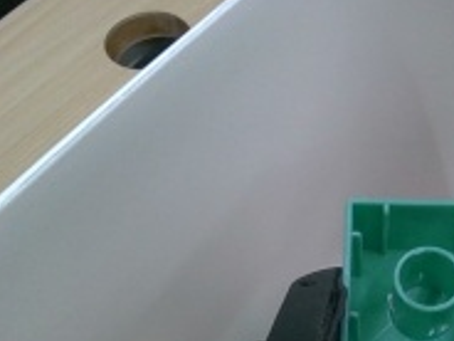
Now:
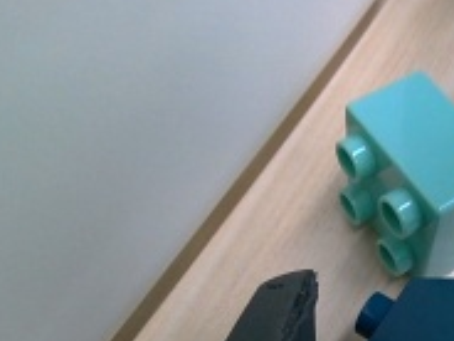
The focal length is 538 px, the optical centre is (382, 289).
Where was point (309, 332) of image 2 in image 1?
on the gripper
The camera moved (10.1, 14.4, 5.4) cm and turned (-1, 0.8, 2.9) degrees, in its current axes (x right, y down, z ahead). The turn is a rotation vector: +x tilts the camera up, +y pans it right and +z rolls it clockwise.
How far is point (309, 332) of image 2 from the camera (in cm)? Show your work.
Same point in image 1: it moves with the camera, so can't triangulate
Estimated depth: about 8.8 cm
